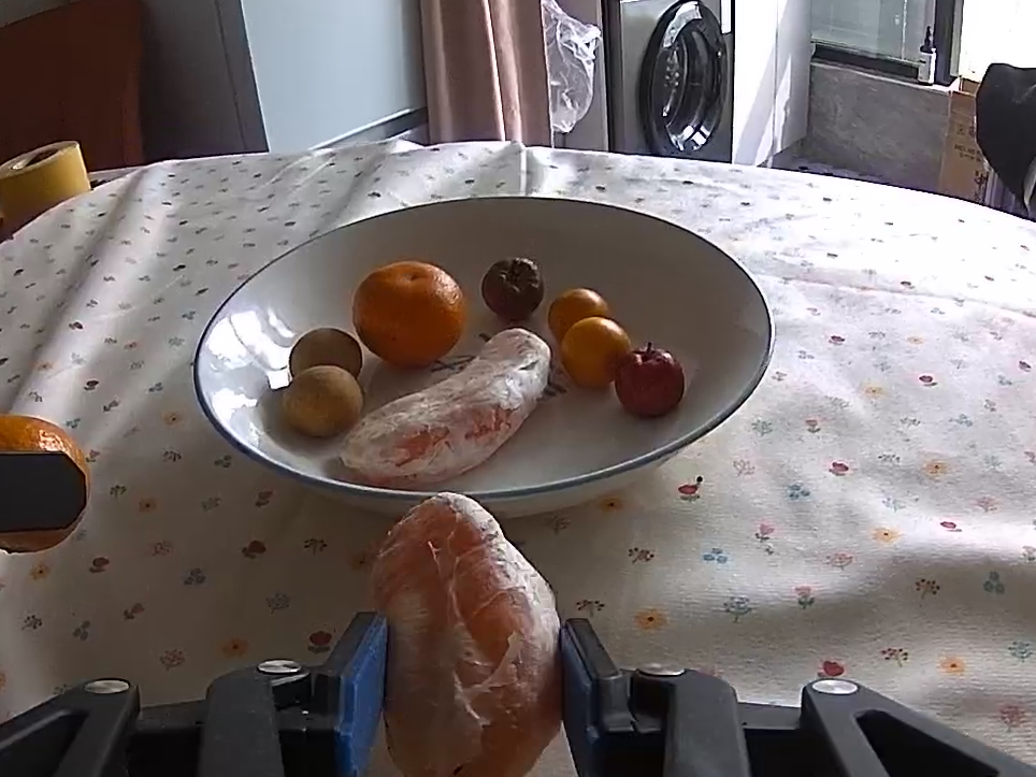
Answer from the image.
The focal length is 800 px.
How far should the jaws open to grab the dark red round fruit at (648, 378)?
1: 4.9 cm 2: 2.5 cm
2
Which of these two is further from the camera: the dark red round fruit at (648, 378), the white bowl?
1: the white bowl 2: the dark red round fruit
1
